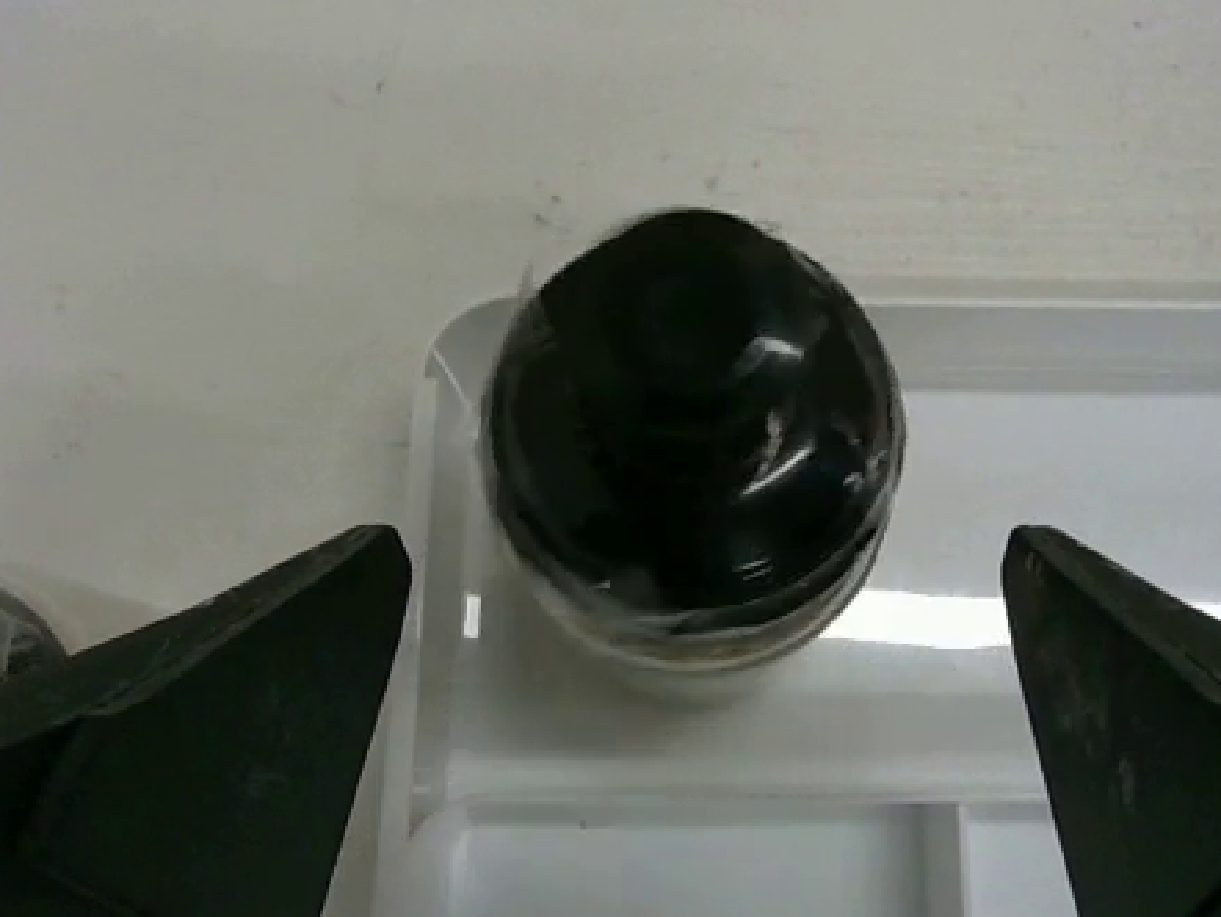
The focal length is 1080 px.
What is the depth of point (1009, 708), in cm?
23.8
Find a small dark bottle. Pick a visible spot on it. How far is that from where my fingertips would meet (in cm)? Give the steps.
Where the fingertips would meet: pixel (699, 552), depth: about 14.9 cm
Small dark bottle: pixel (689, 443), depth: about 13.3 cm
Ahead = object depth - fingertip depth = 13.3 - 14.9 = -1.6 cm
Right of the fingertips: about -0.1 cm
Down from the fingertips: about -1.5 cm
Straight-line distance = sqrt(ahead^2 + right^2 + down^2) = sqrt((-1.6)^2 + (-0.1)^2 + (-1.5)^2) = 2.2 cm
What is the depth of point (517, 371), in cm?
14.0
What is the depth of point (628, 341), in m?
0.119
